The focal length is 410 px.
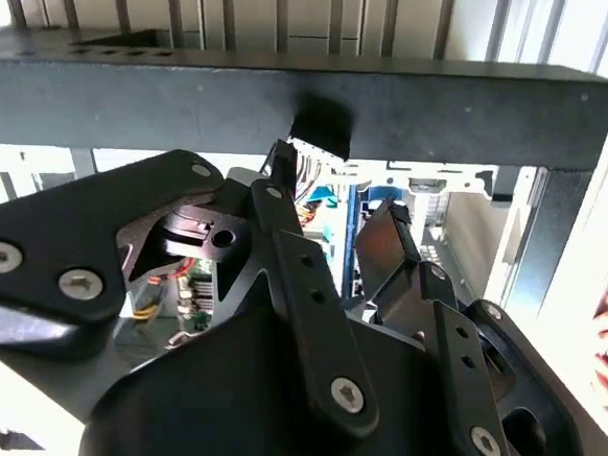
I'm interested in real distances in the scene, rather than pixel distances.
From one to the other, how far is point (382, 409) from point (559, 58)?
33.7 centimetres

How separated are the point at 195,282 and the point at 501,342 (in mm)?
329

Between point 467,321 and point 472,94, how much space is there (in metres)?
0.096

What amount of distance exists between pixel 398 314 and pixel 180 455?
0.076 m

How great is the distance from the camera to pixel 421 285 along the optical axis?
11.4 centimetres

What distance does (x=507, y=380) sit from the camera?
0.105m

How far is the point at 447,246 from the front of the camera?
35.7 centimetres

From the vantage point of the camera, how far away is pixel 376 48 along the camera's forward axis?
12.18 inches

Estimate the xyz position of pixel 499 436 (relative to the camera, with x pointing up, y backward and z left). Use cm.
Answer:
(-3.7, -7.1, -3.4)

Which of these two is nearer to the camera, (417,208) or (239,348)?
(239,348)

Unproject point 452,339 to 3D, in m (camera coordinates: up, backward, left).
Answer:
(-0.024, -0.090, -0.033)

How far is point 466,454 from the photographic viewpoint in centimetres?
6.5

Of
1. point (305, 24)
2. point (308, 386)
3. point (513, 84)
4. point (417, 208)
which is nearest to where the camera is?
point (308, 386)

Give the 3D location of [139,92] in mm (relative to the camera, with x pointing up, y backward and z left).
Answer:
(53, -162, 65)

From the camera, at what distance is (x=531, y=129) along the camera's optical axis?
161mm

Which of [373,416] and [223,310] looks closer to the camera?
[373,416]

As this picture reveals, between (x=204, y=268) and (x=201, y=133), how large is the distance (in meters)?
0.246

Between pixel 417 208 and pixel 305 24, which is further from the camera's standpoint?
pixel 305 24

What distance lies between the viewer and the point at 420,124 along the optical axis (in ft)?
0.533

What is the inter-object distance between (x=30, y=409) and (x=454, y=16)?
0.334 metres

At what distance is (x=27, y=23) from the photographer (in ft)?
1.020

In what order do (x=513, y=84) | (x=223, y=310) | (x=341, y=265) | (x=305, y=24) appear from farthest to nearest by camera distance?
1. (x=305, y=24)
2. (x=341, y=265)
3. (x=513, y=84)
4. (x=223, y=310)

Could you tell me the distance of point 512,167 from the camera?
174mm
